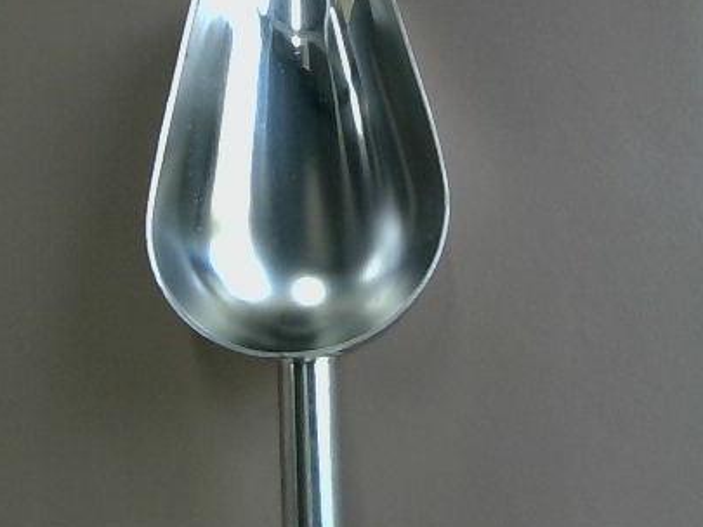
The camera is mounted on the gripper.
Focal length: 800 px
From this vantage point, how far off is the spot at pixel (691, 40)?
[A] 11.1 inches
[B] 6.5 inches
[A]
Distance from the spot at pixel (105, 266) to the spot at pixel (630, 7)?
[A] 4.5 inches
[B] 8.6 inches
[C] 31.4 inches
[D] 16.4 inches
[B]
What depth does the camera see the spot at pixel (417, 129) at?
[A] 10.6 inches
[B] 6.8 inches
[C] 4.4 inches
[A]
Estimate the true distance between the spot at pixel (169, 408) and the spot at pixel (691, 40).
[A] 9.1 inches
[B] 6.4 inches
[A]
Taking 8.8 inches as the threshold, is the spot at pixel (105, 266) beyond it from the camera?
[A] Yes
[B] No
[A]
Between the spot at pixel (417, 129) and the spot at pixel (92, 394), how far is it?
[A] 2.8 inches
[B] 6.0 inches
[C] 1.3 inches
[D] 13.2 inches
[B]
